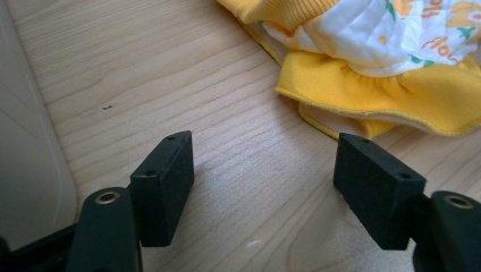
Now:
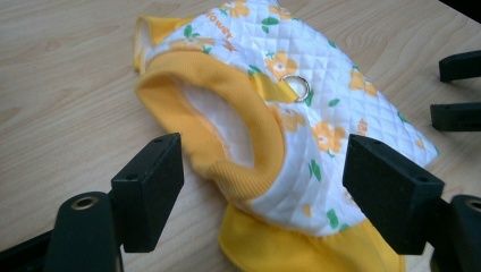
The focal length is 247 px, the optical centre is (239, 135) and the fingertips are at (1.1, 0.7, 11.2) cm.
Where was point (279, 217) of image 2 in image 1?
[354, 36]
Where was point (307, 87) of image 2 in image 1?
out of view
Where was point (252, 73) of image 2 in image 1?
out of view
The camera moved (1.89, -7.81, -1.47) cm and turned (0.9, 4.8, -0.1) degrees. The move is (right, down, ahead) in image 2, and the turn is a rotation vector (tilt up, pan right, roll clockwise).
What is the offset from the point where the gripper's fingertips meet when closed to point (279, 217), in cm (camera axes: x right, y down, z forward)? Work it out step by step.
Same point in image 1: (354, 36)
Lens distortion: small
With the camera's turn undone = (354, 36) rotated by (-0.9, -4.8, 0.1) degrees = (329, 44)
Shift in y = 44 − 217 = -173 px
Pixels from centre = 44 − 135 = -91 px
Depth = (focal length × move down − pixels from centre × move ahead) / shift = (247 × (-7.81) − (-91) × (-1.47)) / (-173) = (-1929.07 − 133.77) / (-173) = -2062.84 / (-173) = 11.9 cm
Right of the camera = (x − centre x) × depth / focal length = (279 − 239) × 11.9 / 247 = 1.9 cm
Down from the camera = (y − centre y) × depth / focal length = (217 − 135) × 11.9 / 247 = 4.0 cm
From the fingertips = (right, down, depth) − fingertips = (1.9, 4.0, 11.9) − (1.1, 0.7, 11.2) = (0.8, 3.3, 0.7) cm
Between the fingers? no
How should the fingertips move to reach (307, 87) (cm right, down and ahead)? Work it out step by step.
Same point in image 1: out of view, so can't triangulate
Depth by eye ≈ 18.7 cm
Right of the camera = (x − centre x) × depth / focal length = (307 − 239) × 18.7 / 247 = 5.1 cm
Down from the camera = (y − centre y) × depth / focal length = (87 − 135) × 18.7 / 247 = -3.6 cm
From the fingertips = (right, down, depth) − fingertips = (5.1, -3.6, 18.7) − (1.1, 0.7, 11.2) = (4.0, -4.3, 7.5) cm
Between the fingers? no
